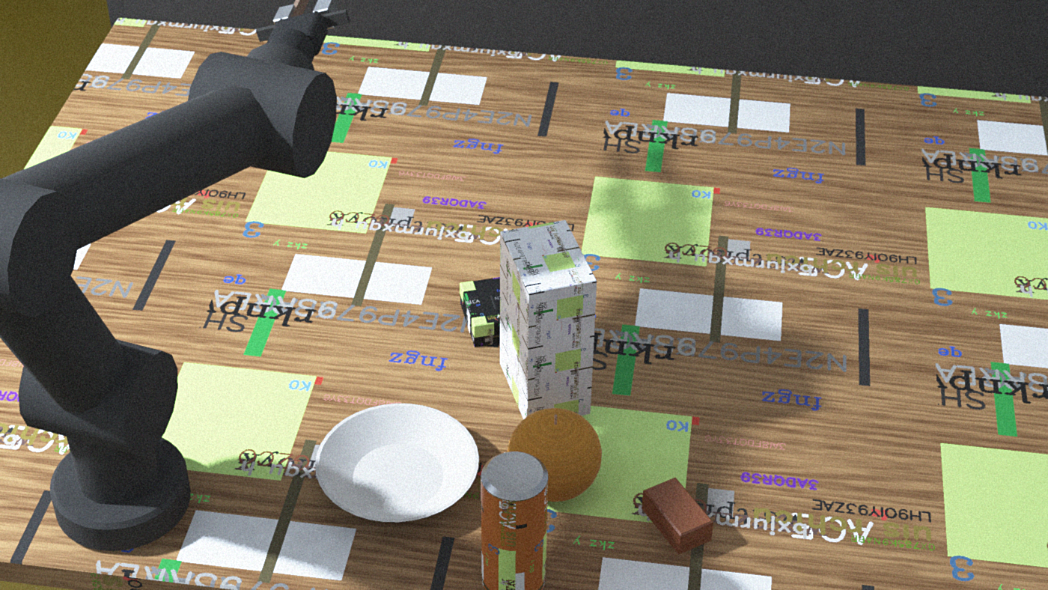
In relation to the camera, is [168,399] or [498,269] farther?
[498,269]

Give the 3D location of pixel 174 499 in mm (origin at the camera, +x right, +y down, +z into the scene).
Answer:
(-299, 174, 1431)

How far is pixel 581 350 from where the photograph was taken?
150.1 cm

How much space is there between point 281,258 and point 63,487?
384mm

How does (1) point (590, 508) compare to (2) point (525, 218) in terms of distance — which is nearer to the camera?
(1) point (590, 508)

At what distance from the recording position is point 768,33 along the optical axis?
1964 millimetres

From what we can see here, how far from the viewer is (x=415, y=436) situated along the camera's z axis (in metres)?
1.523

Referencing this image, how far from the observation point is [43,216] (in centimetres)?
114.4

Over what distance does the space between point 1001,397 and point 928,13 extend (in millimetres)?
538

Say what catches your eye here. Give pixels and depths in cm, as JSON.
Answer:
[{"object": "box", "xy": [546, 318], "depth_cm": 146.4}, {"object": "block", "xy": [677, 515], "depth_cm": 143.0}]

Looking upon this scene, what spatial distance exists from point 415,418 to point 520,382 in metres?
0.102

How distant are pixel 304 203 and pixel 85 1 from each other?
5.518 ft

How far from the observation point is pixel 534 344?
1479 mm

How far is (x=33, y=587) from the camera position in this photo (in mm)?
2176

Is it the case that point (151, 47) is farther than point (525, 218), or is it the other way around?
point (151, 47)

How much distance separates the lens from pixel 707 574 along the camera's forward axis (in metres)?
1.415

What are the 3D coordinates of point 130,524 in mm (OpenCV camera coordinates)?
(-331, 193, 1408)

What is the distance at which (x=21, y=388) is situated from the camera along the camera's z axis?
4.428 ft
